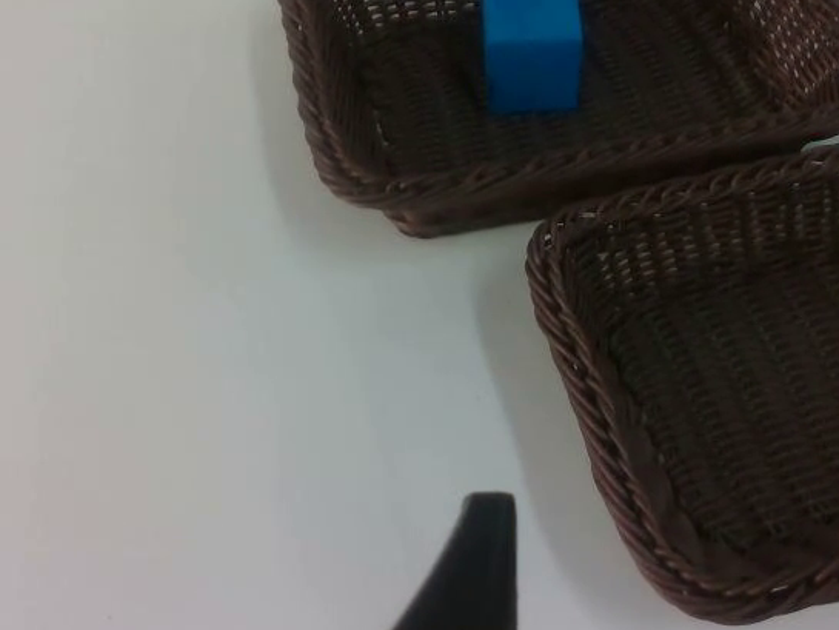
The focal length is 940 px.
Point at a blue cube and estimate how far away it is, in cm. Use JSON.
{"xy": [531, 17], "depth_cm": 48.4}
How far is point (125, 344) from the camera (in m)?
0.46
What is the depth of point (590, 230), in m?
0.43
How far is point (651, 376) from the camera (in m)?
0.44
